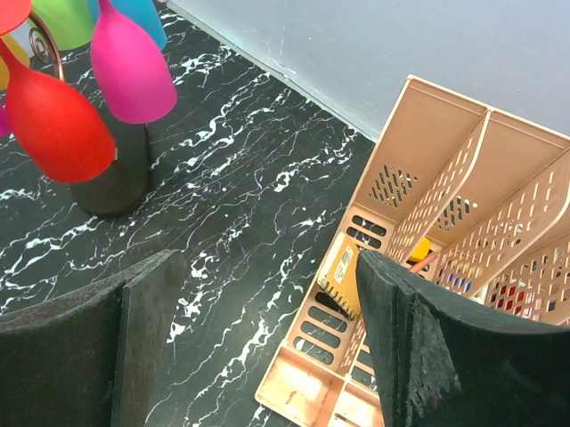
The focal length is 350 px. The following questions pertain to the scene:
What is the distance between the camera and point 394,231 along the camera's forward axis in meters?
0.554

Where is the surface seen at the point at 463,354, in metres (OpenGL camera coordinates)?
(0.034, -0.026, -0.066)

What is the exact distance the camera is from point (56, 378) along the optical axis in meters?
0.067

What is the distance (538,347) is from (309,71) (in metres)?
0.694

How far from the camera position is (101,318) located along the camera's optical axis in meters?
0.085

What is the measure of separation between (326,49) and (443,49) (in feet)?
0.682

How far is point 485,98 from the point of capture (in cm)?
49.2

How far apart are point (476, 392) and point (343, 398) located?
0.434m

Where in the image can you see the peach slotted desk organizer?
(445, 178)

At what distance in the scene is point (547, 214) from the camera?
0.303 metres

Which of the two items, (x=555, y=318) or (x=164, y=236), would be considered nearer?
(x=555, y=318)

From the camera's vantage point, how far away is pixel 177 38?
0.742m

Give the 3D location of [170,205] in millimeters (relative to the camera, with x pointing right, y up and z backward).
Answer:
(-186, 18, -565)

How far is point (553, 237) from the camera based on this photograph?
41.4 cm

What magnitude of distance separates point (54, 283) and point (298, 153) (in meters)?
0.432

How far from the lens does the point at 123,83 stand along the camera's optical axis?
0.372 meters

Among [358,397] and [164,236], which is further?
[164,236]

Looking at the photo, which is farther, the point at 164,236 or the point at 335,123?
the point at 335,123
